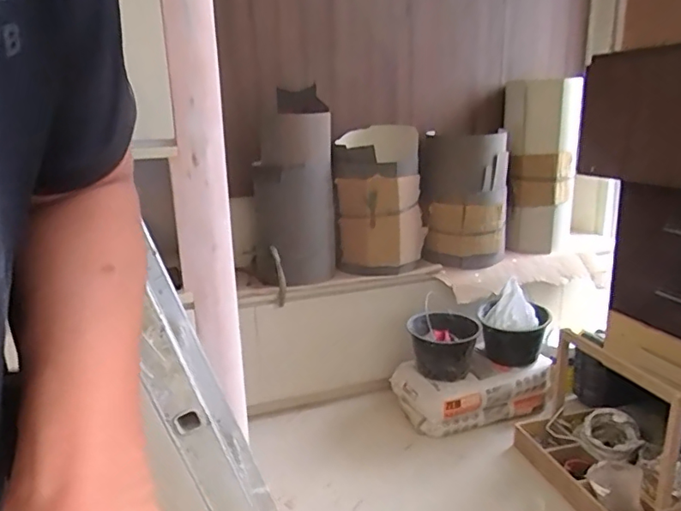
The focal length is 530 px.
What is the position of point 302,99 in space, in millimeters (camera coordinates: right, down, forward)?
(-137, -560, 1922)

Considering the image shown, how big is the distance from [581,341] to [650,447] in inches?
13.45

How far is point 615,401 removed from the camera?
5.941ft

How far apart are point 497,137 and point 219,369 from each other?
1.318 meters

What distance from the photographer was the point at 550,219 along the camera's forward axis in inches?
83.07

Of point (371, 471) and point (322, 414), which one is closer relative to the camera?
point (371, 471)

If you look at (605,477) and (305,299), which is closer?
(605,477)

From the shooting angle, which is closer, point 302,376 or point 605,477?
point 605,477

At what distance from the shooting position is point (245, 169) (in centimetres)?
191.3

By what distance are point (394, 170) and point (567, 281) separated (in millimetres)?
792

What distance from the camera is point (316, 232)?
1903mm

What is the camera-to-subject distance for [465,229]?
1994mm

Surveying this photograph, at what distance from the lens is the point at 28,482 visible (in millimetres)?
236

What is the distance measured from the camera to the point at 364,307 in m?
1.975

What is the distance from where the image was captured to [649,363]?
1.647 metres

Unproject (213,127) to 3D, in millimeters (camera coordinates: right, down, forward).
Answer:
(-265, -266, 1109)

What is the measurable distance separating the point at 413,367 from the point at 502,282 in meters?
0.473

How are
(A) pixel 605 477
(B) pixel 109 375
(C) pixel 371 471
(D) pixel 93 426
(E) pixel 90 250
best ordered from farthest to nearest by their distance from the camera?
1. (C) pixel 371 471
2. (A) pixel 605 477
3. (E) pixel 90 250
4. (B) pixel 109 375
5. (D) pixel 93 426

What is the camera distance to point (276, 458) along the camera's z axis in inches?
63.87

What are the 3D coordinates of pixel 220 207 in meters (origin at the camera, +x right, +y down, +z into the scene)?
(-0.259, -0.103, 1.157)

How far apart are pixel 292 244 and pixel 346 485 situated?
2.642 feet

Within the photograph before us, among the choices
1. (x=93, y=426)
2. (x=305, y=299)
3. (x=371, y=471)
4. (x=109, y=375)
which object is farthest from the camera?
(x=305, y=299)

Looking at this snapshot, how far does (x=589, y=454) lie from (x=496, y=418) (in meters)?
0.307
